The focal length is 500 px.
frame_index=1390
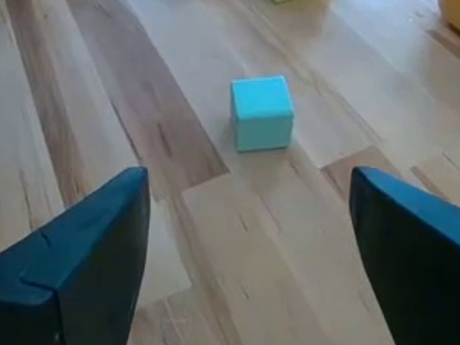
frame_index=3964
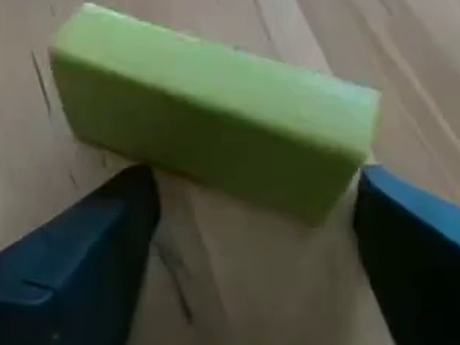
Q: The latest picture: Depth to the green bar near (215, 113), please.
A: 3.1 in
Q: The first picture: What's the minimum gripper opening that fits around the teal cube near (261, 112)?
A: 1.2 in
